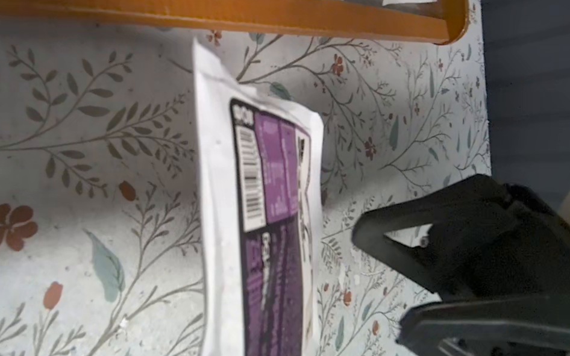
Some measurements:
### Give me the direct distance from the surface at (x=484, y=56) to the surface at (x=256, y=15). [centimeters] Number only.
52

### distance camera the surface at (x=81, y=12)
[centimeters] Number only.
13

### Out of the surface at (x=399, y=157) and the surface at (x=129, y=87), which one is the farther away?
surface at (x=399, y=157)

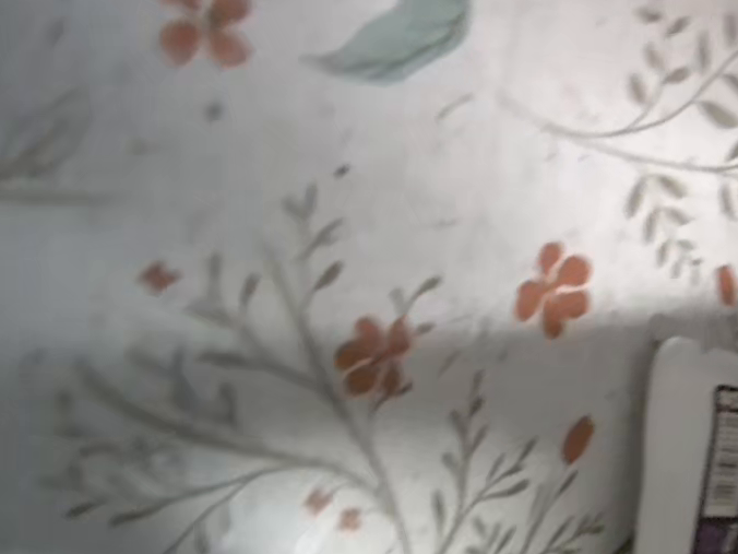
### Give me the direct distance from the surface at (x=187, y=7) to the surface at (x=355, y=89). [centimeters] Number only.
2

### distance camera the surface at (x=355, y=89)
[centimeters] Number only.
11

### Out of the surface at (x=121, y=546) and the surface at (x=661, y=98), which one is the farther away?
surface at (x=661, y=98)

